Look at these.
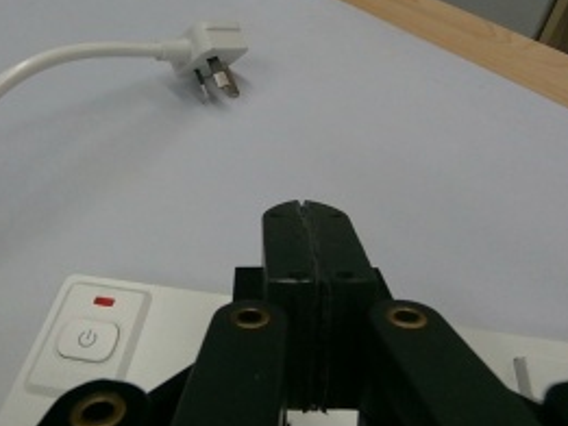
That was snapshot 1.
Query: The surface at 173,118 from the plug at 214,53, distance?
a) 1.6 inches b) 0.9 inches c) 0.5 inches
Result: a
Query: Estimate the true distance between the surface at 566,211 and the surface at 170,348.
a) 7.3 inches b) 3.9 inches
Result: a
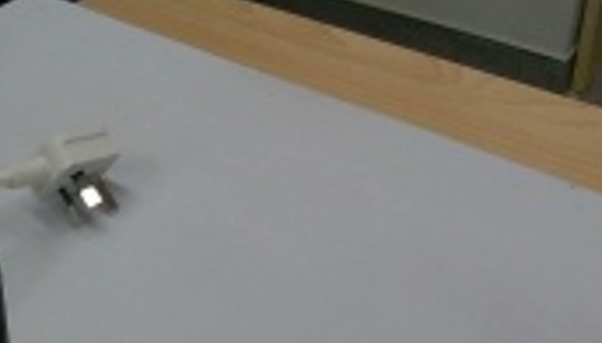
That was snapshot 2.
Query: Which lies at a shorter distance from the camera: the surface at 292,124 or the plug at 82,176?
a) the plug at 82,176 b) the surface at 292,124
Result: a
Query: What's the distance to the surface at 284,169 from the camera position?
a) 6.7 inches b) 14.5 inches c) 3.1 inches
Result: b
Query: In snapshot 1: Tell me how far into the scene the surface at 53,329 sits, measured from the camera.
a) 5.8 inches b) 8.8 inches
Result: a
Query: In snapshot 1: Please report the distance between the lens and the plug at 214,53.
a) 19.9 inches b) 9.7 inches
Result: b
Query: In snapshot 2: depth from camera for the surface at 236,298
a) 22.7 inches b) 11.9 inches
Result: b
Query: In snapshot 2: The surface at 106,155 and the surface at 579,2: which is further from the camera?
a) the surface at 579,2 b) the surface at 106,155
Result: a
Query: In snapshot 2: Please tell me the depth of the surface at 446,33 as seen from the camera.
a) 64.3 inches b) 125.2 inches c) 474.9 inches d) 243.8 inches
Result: a
